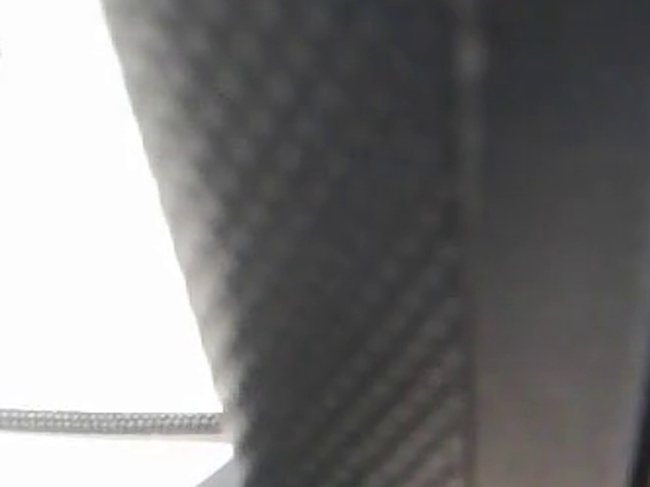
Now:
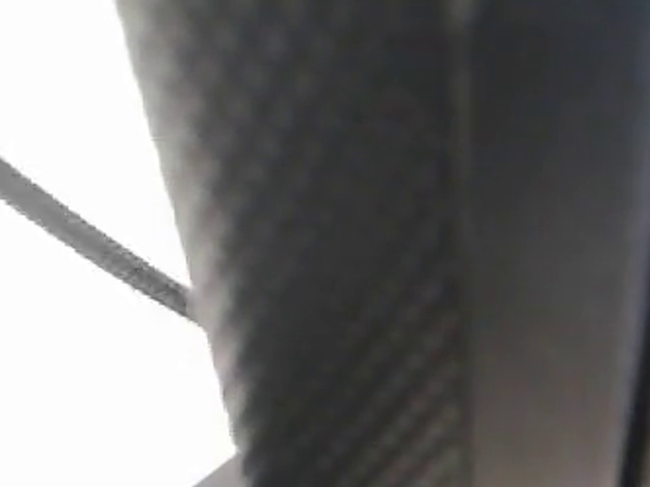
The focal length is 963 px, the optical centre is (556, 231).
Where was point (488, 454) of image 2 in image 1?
moved
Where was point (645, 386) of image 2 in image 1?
moved
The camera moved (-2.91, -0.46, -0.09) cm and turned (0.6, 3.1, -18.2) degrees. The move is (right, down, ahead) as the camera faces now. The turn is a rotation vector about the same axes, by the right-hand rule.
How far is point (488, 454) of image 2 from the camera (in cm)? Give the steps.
In image 1: it moved, so can't triangulate
Depth by eye ~ 6.9 cm
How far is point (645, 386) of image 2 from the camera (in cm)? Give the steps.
In image 1: it moved, so can't triangulate
Depth by eye ~ 6.4 cm
